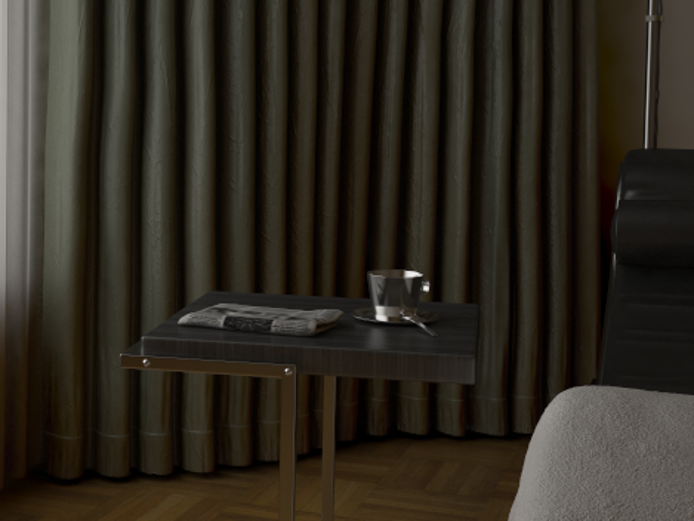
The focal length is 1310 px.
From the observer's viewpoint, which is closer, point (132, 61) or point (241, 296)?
point (241, 296)

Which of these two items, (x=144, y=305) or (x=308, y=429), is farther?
(x=308, y=429)

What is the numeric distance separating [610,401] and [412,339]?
0.42 meters

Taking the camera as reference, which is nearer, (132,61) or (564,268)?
(132,61)

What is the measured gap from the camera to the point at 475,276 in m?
3.52

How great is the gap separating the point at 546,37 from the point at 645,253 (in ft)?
3.46

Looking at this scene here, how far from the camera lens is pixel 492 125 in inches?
136

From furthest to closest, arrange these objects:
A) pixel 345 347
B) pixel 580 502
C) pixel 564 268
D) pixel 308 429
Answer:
pixel 564 268, pixel 308 429, pixel 345 347, pixel 580 502

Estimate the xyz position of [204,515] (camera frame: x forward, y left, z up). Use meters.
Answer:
(2.83, 0.31, -0.54)

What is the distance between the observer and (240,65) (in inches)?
119

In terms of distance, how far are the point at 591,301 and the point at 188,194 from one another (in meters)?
1.21

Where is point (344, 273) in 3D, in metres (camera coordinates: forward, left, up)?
(3.35, 0.01, -0.03)

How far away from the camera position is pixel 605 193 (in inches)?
150

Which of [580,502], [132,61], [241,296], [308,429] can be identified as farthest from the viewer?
[308,429]

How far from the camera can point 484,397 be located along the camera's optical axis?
3.53 meters

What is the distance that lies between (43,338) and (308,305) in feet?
2.82

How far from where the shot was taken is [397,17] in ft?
10.8

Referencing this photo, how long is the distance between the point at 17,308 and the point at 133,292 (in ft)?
1.01

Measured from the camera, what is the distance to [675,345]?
2526 mm

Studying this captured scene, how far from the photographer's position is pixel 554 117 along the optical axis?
3.52 meters

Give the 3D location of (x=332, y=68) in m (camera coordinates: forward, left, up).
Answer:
(3.20, 0.04, 0.47)

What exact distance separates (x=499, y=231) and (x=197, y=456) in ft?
3.29

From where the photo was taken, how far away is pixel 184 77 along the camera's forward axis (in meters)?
3.00
